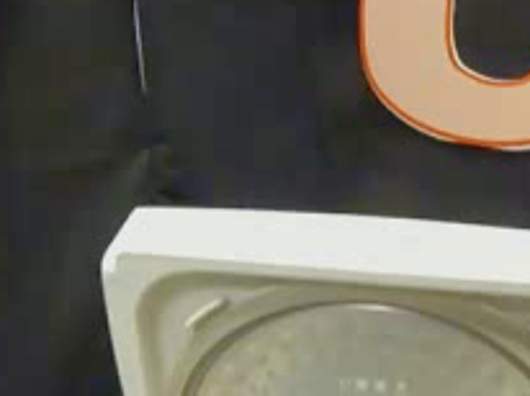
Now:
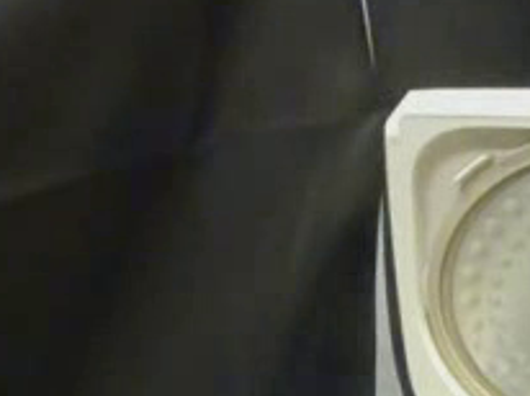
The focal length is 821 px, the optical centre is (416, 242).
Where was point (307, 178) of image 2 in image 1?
[69, 229]
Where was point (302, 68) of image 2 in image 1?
[66, 102]
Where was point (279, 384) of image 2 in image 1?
out of view
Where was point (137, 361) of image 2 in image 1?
out of view
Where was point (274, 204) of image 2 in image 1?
[32, 252]
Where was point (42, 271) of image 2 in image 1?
out of view
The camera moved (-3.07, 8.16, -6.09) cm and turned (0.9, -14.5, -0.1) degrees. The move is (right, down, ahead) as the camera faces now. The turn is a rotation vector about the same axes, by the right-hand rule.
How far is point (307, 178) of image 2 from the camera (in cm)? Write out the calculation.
Match in image 1: (69, 229)
Lens distortion: too large to triangulate
Estimated depth ≈ 108.1 cm
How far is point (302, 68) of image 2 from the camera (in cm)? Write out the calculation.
Match in image 1: (66, 102)
Lens distortion: too large to triangulate
Estimated depth ≈ 105.0 cm
